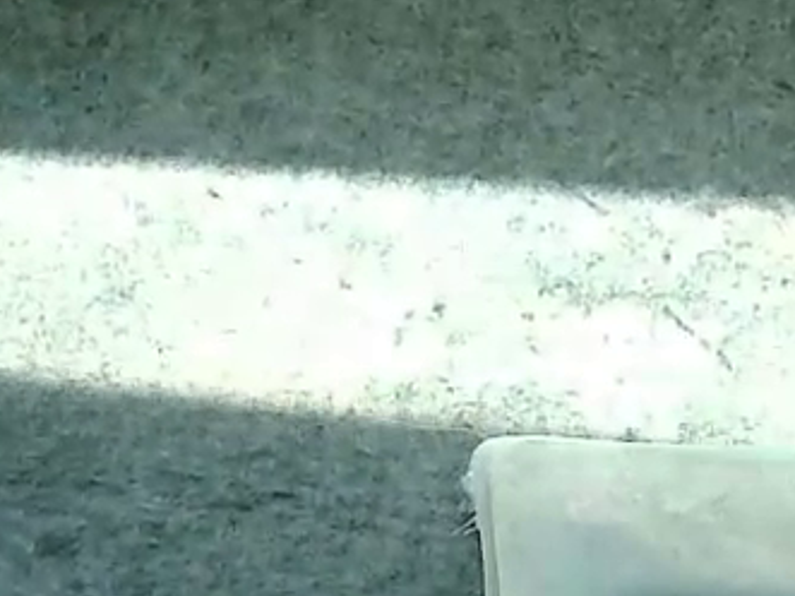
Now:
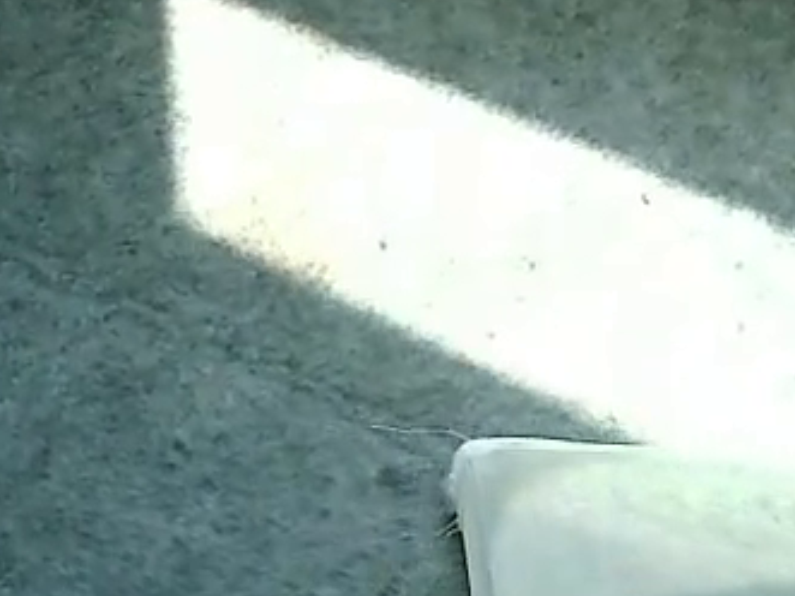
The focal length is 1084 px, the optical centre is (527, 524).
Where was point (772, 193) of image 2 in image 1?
[337, 145]
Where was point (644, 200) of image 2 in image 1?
[216, 192]
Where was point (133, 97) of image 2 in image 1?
out of view
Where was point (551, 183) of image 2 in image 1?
[119, 206]
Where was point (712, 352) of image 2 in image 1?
[326, 316]
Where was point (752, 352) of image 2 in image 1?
[365, 303]
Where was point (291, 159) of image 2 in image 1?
out of view
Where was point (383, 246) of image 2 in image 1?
out of view
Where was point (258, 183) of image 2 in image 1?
out of view
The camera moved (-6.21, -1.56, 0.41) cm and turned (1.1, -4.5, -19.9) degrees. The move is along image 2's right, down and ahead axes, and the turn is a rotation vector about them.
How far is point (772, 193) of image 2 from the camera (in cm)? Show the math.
In image 1: (337, 145)
Lens distortion: small
Without the rotation = (337, 145) rotated by (-1.1, 4.5, 19.9) degrees = (557, 143)
Parallax in x = 557 - 772 = -215 px
Pixels from centre = 557 - 527 = 30 px
Depth = (focal length · move right - pixels from centre · move ahead) / parallax = (1084 · (-6.21) - 30 · 0.41) / (-215) = (-6731.64 - 12.3) / (-215) = -6743.94 / (-215) = 31.4 cm
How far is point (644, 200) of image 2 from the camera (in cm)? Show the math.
In image 1: (216, 192)
Lens distortion: small
Without the rotation = (216, 192) rotated by (-1.1, 4.5, 19.9) degrees = (430, 149)
Parallax in x = 430 - 644 = -214 px
Pixels from centre = 430 - 527 = -97 px
Depth = (focal length · move right - pixels from centre · move ahead) / parallax = (1084 · (-6.21) - (-97) · 0.41) / (-214) = (-6731.64 - (-39.77)) / (-214) = -6691.87 / (-214) = 31.3 cm
